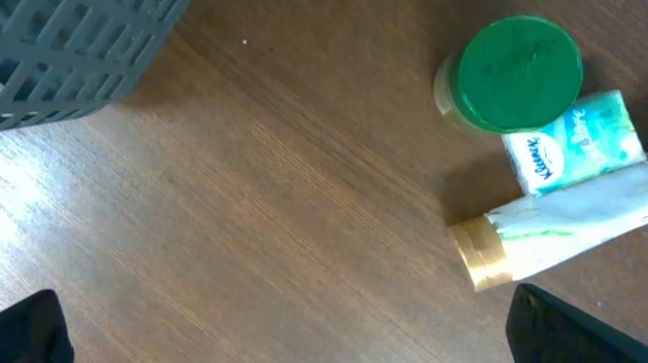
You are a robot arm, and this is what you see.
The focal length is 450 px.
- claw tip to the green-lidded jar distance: 0.213 m
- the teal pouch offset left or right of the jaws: right by 0.197 m
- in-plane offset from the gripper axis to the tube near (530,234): right by 0.157 m / down by 0.104 m
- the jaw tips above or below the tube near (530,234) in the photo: below
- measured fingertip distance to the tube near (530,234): 0.253 m
